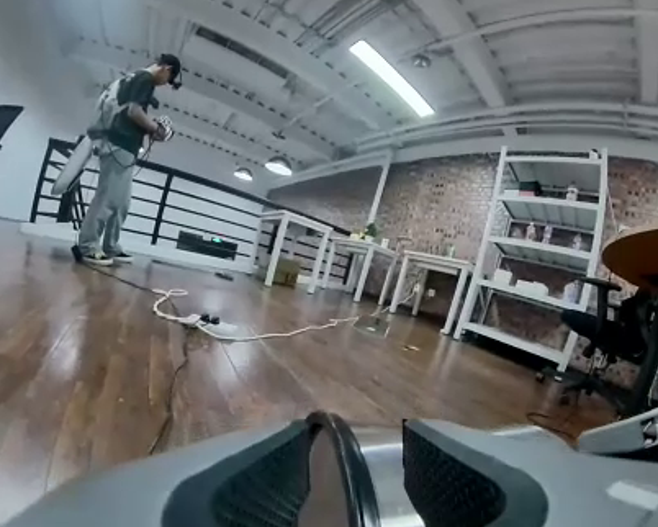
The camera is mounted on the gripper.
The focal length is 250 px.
does the camera sit more than 0.9 metres from the surface at (509,310)
=> Yes
Which is further into the scene, the surface at (393,270) or the surface at (288,288)? Answer in a sentence.
=> Of the pair the surface at (393,270) and the surface at (288,288), the one farther out is the surface at (393,270).
Need the closer of the surface at (344,205) and the surface at (557,177) to the camera. Answer in a sentence.
=> Looking at the surface at (344,205) and the surface at (557,177), the camera sits closer to the surface at (557,177).
Quick check: how far is the surface at (509,310) from the surface at (480,141)? Reply in plain English.
=> Straight-line distance, the surface at (509,310) to the surface at (480,141): 2.36 metres.
Give me the depth of the surface at (225,411). Answer in a sentence.
=> In this image, the depth of the surface at (225,411) is roughly 0.46 metres.
Let me know the depth of the surface at (480,141). Answer in a sentence.
=> The distance from the camera to the surface at (480,141) is 2.98 metres.
Estimate the real-world distance between the surface at (225,411) and the surface at (393,270). Answer in a sentence.
=> Going straight from the surface at (225,411) to the surface at (393,270) covers 3.26 metres.
How far off is the surface at (288,288) from the surface at (344,205)? Answer in a sentence.
=> The surface at (344,205) and the surface at (288,288) sit about 2.91 metres from each other.
